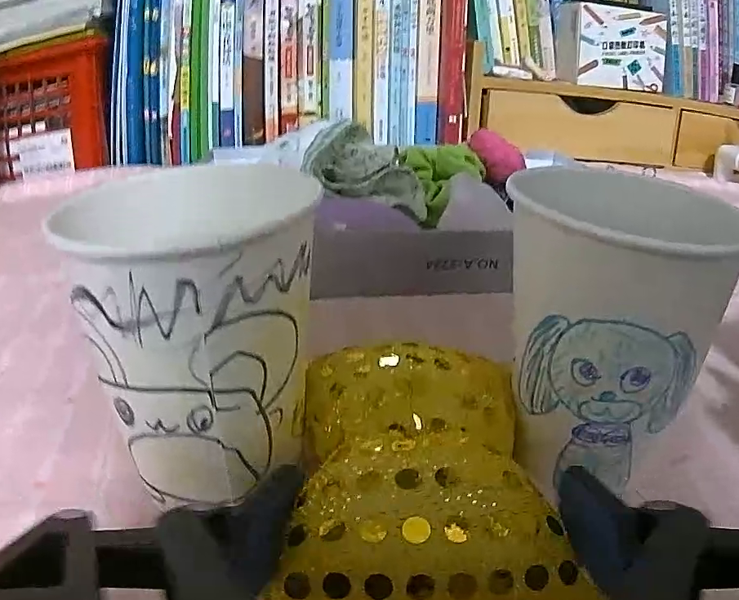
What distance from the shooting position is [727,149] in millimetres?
602

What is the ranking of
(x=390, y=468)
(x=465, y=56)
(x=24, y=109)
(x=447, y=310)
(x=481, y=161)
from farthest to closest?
(x=465, y=56)
(x=24, y=109)
(x=481, y=161)
(x=447, y=310)
(x=390, y=468)

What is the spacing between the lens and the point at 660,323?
146 mm

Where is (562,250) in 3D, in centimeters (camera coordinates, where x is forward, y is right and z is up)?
(15.1, 4.9, 1.3)

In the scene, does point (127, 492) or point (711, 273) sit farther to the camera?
point (127, 492)

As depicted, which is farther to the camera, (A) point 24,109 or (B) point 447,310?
(A) point 24,109

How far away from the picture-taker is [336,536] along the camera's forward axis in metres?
0.12

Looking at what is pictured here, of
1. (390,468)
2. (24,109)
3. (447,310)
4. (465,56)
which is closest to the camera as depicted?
(390,468)

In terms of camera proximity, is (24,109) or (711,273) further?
(24,109)

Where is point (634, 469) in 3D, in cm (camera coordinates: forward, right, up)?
(17.7, 8.4, -5.4)

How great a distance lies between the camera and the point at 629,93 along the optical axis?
0.61m

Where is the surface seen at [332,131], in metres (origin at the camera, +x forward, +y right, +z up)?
(0.352, -0.023, 0.099)

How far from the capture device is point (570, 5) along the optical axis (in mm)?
597

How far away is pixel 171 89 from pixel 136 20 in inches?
3.17

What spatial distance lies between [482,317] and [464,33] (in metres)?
0.40

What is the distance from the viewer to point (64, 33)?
0.47 m

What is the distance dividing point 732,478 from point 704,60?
629 mm

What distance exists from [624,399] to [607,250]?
4.7 centimetres

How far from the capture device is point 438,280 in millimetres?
304

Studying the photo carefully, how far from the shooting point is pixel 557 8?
2.055 feet

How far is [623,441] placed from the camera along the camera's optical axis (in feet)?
0.55

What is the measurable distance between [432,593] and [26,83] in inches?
22.72

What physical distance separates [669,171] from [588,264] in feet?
1.89
